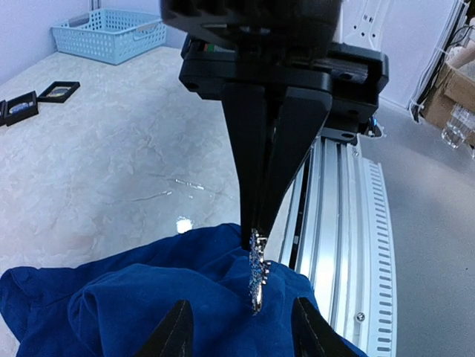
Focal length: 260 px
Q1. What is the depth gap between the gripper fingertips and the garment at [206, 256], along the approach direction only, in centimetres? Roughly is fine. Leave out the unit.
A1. 12

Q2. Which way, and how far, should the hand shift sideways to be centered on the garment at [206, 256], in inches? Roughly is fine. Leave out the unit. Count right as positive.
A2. -1

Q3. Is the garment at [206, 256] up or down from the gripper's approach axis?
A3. down

